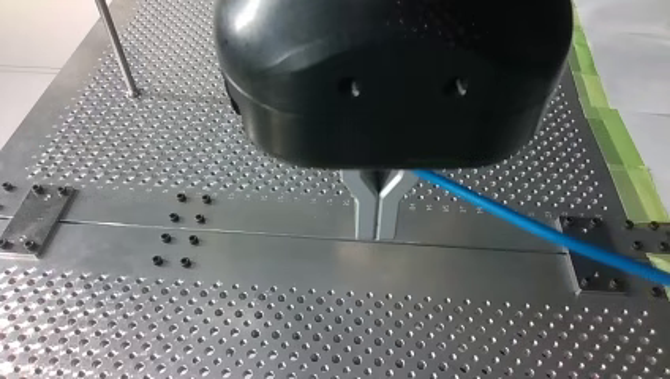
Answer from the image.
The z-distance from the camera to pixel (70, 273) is 50.6 cm.
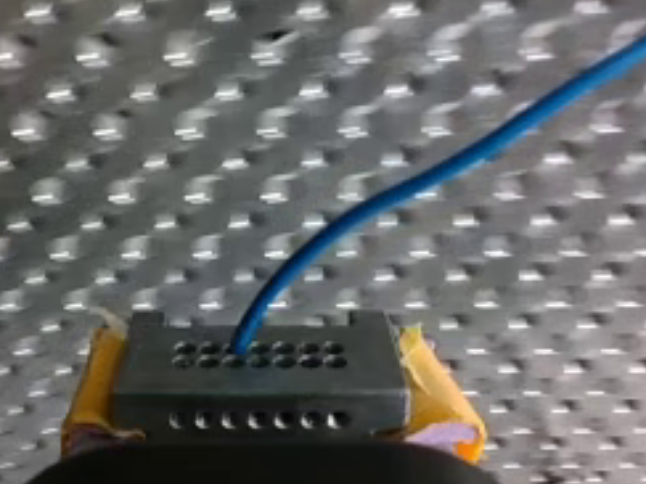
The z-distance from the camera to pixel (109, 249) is 21.7 cm.
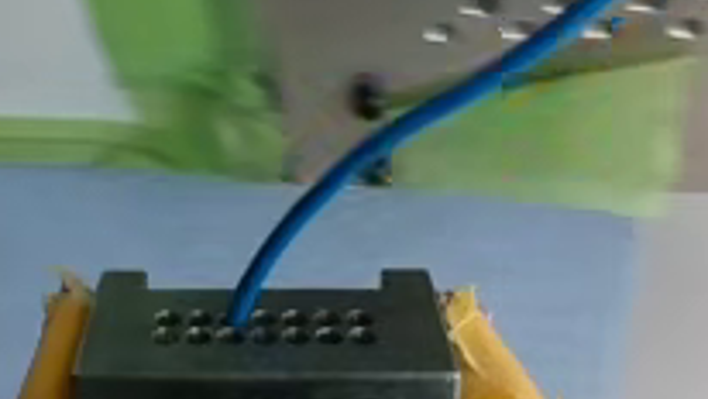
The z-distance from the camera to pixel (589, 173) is 31.1 cm.
